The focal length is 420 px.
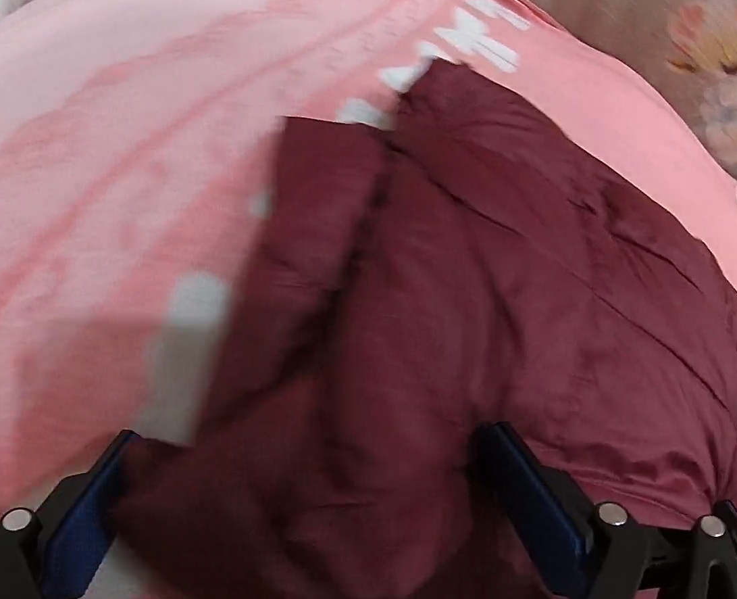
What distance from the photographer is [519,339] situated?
12.4 cm

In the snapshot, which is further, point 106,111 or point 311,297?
point 106,111

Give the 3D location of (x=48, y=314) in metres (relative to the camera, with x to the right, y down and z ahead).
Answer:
(-0.112, 0.005, 0.115)

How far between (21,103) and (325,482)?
25.6 cm

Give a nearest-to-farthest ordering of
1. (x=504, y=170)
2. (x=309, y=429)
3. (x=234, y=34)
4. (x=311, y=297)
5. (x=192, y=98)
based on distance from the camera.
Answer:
(x=309, y=429)
(x=311, y=297)
(x=504, y=170)
(x=192, y=98)
(x=234, y=34)

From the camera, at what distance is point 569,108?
1.233 feet

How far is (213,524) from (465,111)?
0.632ft

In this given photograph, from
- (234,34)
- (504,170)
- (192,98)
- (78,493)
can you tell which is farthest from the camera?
(234,34)

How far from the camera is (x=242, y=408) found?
0.355ft

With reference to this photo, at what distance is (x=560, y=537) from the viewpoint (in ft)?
0.232

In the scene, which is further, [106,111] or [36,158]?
[106,111]

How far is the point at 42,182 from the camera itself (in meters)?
0.140

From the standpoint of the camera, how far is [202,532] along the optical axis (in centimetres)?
8.1

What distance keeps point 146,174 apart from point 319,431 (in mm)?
141

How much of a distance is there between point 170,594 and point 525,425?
118 mm

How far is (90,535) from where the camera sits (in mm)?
66

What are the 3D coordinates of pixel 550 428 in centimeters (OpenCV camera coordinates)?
(6.0, 4.1, 12.1)

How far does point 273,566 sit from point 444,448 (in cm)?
5.3

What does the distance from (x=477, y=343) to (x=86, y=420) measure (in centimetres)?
12.4

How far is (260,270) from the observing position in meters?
0.131

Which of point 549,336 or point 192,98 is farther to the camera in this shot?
point 192,98

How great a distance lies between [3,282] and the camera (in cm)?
11.3

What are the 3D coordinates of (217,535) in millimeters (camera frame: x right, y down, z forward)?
(-34, 55, 81)
